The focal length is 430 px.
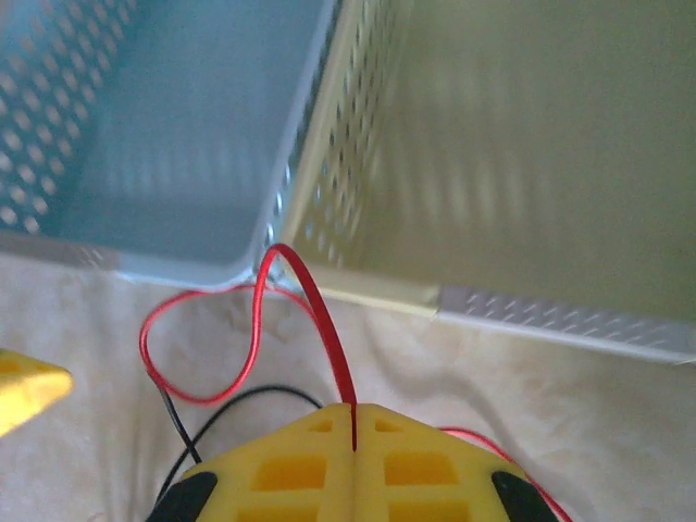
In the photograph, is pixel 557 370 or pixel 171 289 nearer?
pixel 557 370

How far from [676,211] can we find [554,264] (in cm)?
6.7

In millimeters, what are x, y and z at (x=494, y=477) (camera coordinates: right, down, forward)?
(21, 31, 62)

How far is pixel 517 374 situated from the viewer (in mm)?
215

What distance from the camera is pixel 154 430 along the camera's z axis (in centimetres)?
24.7

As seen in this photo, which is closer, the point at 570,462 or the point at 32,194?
the point at 570,462

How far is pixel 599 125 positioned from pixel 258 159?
20.8 centimetres

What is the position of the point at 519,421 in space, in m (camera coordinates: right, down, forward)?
(0.084, 0.077, 0.209)

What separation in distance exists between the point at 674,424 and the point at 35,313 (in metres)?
0.379

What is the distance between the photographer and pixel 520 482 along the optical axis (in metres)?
0.061

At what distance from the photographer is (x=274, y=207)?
0.579 feet

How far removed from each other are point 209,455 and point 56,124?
0.242 meters

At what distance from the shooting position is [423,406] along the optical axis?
220 mm

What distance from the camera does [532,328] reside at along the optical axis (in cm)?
14.4

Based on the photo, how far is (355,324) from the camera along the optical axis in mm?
241

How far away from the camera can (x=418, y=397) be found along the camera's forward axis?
222 millimetres

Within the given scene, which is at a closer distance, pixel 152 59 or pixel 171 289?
pixel 171 289

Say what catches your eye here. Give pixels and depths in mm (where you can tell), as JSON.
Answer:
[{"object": "red cable", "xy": [324, 337]}, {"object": "blue basket", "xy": [207, 147], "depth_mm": 297}]
